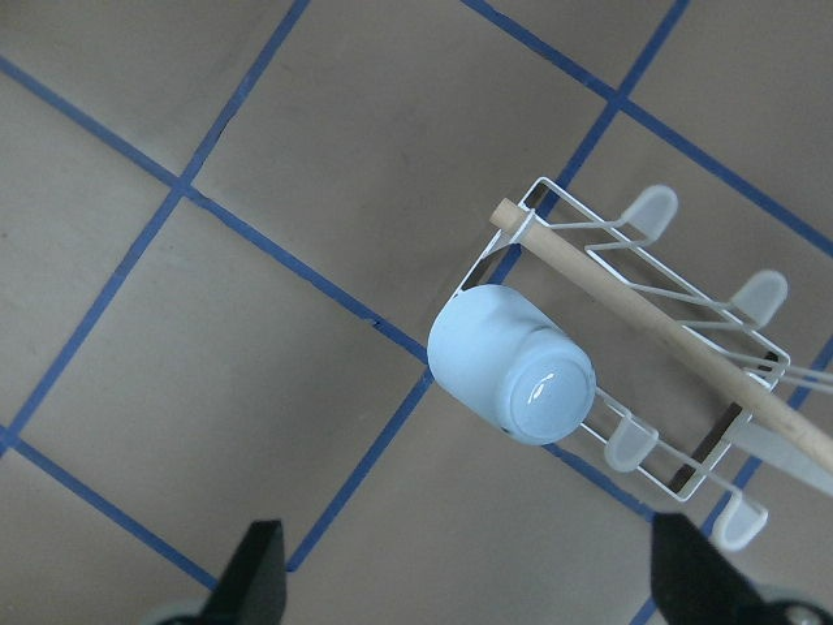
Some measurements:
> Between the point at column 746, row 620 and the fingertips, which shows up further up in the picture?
The fingertips are further up in the picture.
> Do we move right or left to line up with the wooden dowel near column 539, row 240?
Should be right.
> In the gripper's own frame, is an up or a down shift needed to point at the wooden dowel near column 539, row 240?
The gripper should go up.
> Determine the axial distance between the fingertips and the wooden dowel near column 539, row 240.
Still 13.1 centimetres.
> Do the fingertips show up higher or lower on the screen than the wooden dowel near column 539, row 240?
The fingertips are lower in the 2D image.
